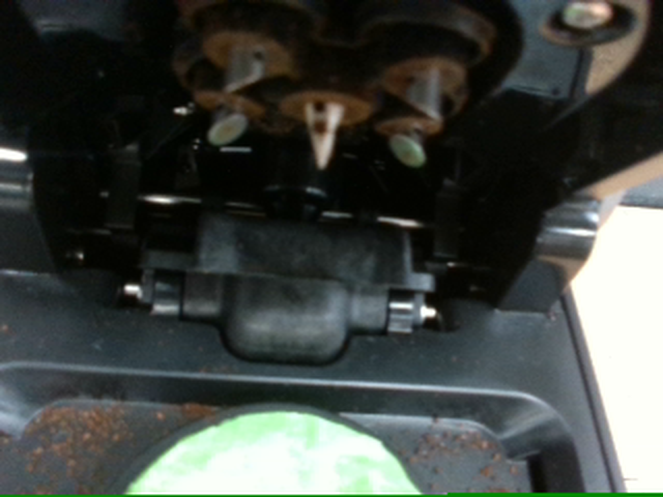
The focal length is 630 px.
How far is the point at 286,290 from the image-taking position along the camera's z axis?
0.359ft

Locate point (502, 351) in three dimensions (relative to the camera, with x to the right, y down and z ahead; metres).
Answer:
(0.030, 0.020, 0.120)

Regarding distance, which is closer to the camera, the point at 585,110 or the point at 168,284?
the point at 585,110

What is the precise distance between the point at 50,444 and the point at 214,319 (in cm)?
3.3

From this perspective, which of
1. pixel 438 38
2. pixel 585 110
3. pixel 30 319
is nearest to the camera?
pixel 438 38

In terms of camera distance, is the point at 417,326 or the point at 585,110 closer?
the point at 585,110

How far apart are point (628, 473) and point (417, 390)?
35.5 cm

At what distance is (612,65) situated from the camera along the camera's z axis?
7.2 cm

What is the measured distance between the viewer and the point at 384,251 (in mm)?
90

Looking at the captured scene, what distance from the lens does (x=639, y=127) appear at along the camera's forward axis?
0.254 ft

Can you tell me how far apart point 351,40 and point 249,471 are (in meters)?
0.069

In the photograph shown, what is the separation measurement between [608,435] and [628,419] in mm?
353

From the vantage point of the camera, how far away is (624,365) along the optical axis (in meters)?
0.450

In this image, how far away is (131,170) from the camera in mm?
121

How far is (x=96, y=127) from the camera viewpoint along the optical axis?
10.5 cm

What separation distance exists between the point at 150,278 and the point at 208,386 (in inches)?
0.86

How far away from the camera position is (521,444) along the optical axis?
0.119 meters

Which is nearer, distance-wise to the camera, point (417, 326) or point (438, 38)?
point (438, 38)

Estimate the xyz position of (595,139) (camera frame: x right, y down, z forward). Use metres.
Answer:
(0.034, -0.014, 0.085)

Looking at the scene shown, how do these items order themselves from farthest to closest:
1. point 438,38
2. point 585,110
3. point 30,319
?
point 30,319 > point 585,110 > point 438,38

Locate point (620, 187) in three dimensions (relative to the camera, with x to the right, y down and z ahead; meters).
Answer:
(0.040, -0.009, 0.091)

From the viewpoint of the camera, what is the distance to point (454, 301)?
0.412 feet
